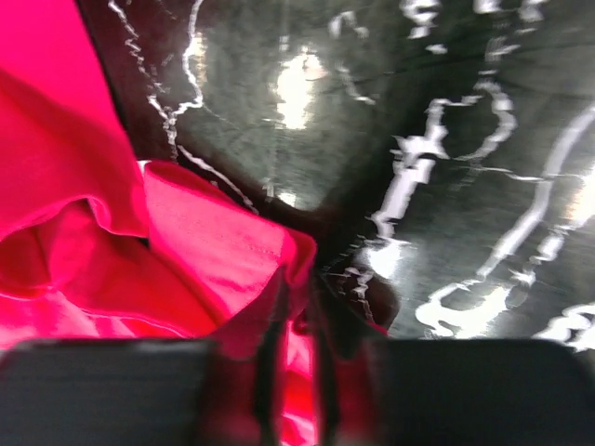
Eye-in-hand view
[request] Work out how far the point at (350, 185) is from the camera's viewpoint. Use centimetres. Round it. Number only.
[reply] 12
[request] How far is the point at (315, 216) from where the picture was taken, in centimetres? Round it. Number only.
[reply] 13
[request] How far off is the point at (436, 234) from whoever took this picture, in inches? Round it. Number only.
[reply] 5
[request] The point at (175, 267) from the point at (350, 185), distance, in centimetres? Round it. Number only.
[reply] 9
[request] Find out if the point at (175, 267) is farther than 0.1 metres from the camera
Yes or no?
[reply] Yes.
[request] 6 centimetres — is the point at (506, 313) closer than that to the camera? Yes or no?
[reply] No.
